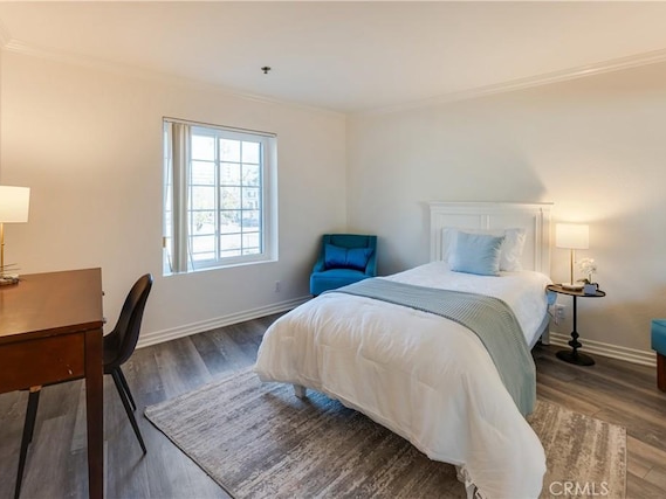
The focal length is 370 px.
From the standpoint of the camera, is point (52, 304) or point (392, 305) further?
point (392, 305)

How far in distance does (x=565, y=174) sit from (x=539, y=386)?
191cm

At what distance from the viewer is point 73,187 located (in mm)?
2958

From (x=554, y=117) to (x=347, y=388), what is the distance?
311 cm

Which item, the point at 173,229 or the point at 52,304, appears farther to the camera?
the point at 173,229

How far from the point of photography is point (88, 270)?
8.08ft

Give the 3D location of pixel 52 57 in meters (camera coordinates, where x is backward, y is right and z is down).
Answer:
(-2.80, -2.16, -1.47)

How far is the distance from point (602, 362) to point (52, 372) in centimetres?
374

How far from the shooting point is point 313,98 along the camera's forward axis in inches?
165

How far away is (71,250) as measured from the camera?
2983 millimetres

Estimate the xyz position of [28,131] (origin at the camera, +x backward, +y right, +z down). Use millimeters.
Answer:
(-2728, -2282, -885)

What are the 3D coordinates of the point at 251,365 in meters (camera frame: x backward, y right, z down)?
(-3.02, -0.67, 0.95)

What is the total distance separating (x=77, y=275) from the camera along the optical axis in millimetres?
2249

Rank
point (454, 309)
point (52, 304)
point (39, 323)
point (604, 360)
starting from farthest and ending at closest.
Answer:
point (604, 360) → point (454, 309) → point (52, 304) → point (39, 323)

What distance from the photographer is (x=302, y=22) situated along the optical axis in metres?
2.41

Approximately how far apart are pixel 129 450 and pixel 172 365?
1.10 metres

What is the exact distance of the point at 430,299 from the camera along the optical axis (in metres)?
2.31

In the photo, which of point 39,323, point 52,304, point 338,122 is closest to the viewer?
point 39,323

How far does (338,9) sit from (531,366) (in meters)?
2.42

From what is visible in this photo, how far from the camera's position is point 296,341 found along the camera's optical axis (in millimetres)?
2289

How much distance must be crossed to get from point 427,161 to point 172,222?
285 cm

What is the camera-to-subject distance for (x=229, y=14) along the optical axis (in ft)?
7.56

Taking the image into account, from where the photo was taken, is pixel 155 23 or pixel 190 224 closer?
pixel 155 23
